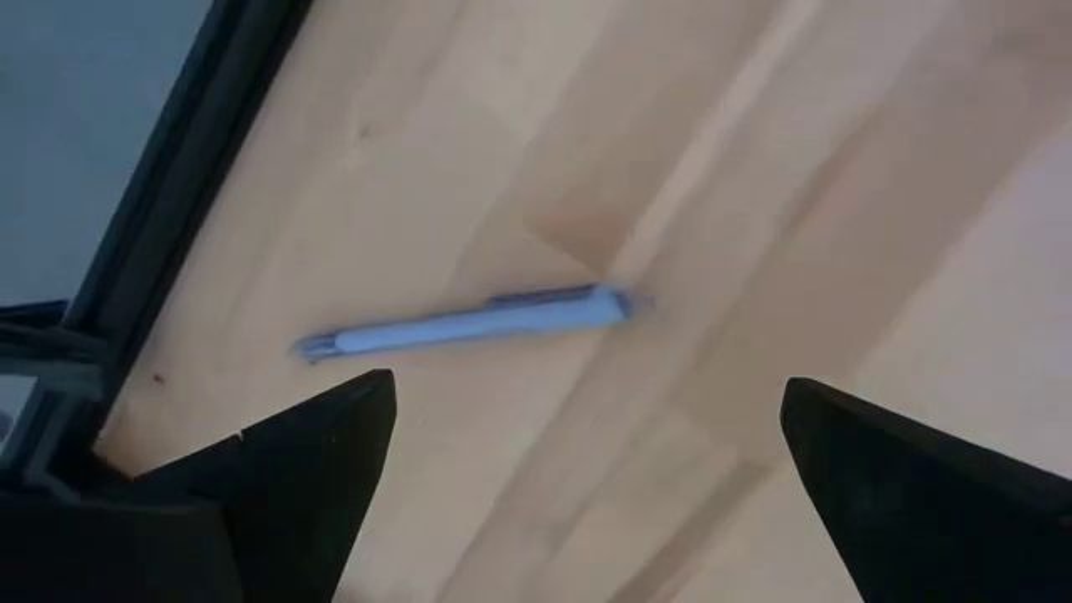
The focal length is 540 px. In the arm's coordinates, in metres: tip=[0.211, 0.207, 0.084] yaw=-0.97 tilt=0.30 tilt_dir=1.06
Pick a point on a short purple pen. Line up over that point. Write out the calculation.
Short purple pen: at (469, 324)
Spot straight below the gripper: (604, 339)
Error right in the image ≈ -0.050 m
Error up in the image ≈ 0.005 m
Image right, in the arm's axes = (cos(yaw), sin(yaw)) = (cos(-0.97), sin(-0.97)) = (0.565, -0.825)
Image up, in the arm's axes = (-sin(yaw), cos(yaw)) = (0.825, 0.565)
Move = error right × image right + error up × image up = -0.050 × (0.565, -0.825) + 0.005 × (0.825, 0.565) = (-0.024, 0.044) m
New position = tip + move = (0.211, 0.207) + (-0.024, 0.044) = (0.187, 0.251) m
Distance to move = √((-0.024)² + 0.044²) = 0.050 m
Already lined up (within 0.02 m)? 0.050 ≥ 0.02, so no
